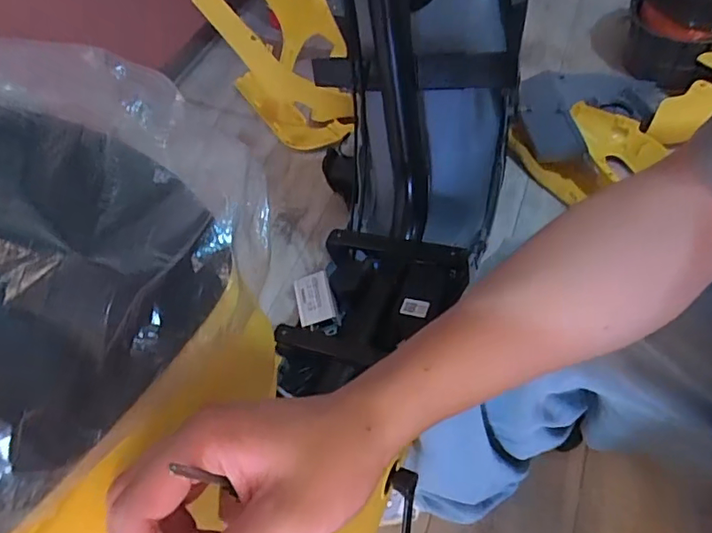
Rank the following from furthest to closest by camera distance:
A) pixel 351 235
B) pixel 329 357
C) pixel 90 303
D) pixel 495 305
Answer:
pixel 351 235 → pixel 329 357 → pixel 495 305 → pixel 90 303

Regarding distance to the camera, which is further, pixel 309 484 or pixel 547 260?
pixel 547 260

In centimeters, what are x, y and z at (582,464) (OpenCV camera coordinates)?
(32.9, 28.8, 77.9)

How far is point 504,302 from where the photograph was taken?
0.956 feet

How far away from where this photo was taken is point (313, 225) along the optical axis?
1207 mm

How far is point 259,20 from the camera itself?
1.473 meters

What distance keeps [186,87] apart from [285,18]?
31.6 cm

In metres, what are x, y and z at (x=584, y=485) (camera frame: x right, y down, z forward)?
(0.330, 0.316, 0.772)

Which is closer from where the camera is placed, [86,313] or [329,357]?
[86,313]

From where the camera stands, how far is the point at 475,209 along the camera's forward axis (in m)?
0.842

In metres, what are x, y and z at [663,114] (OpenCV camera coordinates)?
(0.669, -0.330, 1.166)

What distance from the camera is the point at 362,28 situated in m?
0.690

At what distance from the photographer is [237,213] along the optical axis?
0.308 m

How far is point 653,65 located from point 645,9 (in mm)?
165

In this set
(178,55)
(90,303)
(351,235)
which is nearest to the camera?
(90,303)

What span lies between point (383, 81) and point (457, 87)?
0.327ft

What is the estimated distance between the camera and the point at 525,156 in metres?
1.215

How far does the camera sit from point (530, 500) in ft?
2.544

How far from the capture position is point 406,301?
0.723 m

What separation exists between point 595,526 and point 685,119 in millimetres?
882

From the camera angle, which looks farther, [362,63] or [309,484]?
[362,63]

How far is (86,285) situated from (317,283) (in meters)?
0.585

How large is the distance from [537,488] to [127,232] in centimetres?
74.8
